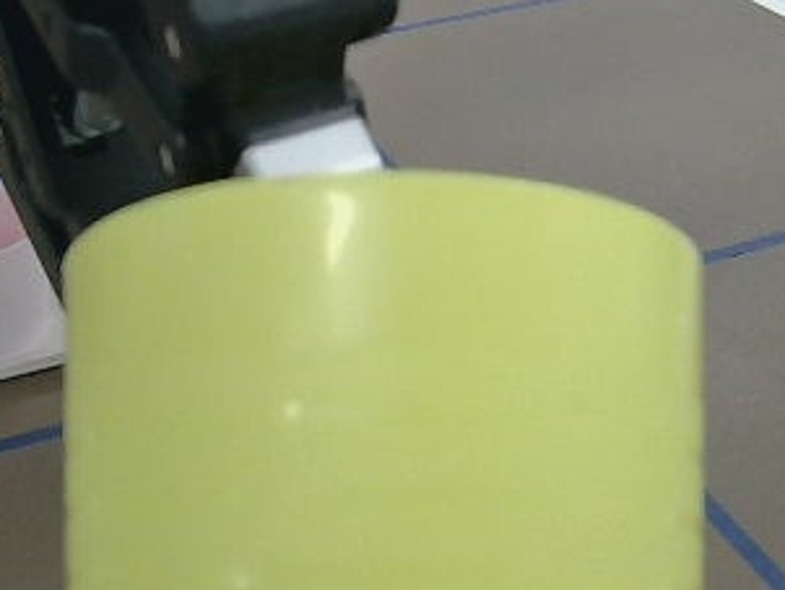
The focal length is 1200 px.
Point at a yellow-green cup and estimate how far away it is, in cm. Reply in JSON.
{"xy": [386, 409], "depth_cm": 12.0}
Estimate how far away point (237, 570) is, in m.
0.121
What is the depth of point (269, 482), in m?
0.121
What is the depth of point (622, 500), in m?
0.126
